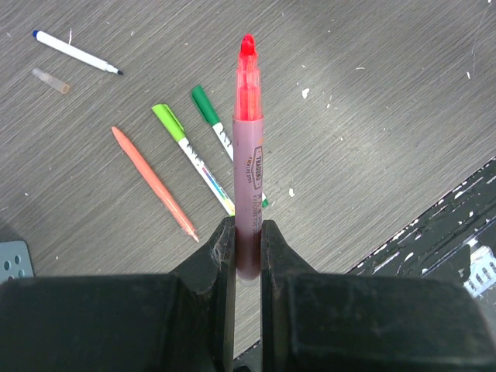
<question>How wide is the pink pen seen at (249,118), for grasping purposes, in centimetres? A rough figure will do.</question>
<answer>About 1 cm across.</answer>
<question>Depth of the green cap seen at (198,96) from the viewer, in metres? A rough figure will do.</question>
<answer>Its depth is about 0.30 m.</answer>
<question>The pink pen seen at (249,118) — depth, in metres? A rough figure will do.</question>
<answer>0.10 m or so.</answer>
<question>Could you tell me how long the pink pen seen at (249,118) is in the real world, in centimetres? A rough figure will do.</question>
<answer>I'd say 10 cm.</answer>
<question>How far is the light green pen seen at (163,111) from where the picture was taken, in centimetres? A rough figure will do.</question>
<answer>30 cm or so.</answer>
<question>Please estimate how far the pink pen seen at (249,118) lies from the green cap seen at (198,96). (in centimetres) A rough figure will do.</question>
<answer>Estimated: 22 cm.</answer>
